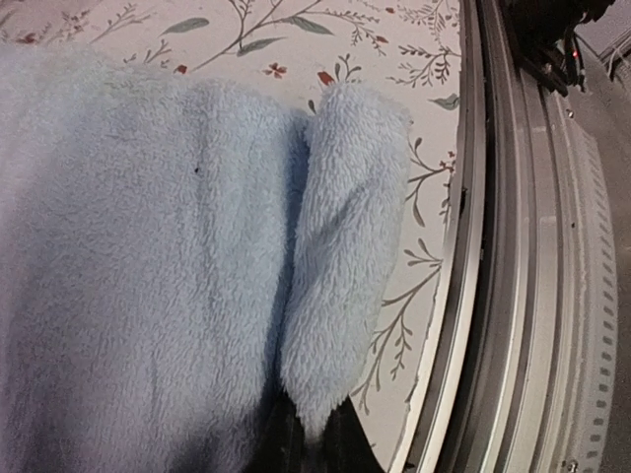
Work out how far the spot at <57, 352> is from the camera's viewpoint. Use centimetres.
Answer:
7.6cm.
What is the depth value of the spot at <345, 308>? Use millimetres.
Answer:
88mm.
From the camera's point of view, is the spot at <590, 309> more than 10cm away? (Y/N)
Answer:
Y.
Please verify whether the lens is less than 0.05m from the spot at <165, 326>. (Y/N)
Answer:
N.
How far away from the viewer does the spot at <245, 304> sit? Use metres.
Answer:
0.096m.
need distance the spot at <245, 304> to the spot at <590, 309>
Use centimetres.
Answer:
20.8cm.
